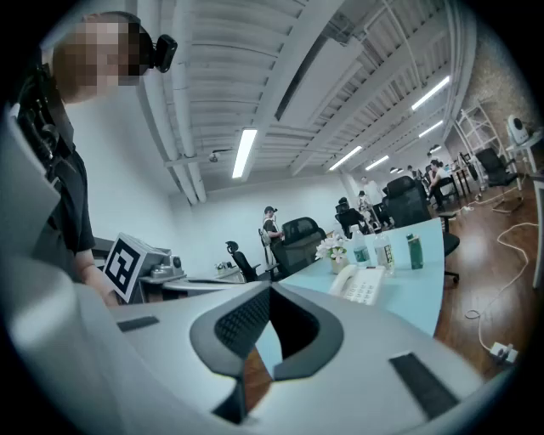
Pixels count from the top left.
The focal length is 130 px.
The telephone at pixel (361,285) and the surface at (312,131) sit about 3.28 m from each other.
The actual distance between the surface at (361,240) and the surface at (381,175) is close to 5.80 m.
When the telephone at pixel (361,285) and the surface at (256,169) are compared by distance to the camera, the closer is the telephone at pixel (361,285).
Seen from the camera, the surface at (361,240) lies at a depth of 0.49 m.
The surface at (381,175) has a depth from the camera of 4.22 m.
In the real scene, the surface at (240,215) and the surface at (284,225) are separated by 2.32 m, point to point.
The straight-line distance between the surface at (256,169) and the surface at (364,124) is 3.37 m.
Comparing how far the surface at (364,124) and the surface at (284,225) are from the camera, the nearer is the surface at (284,225).
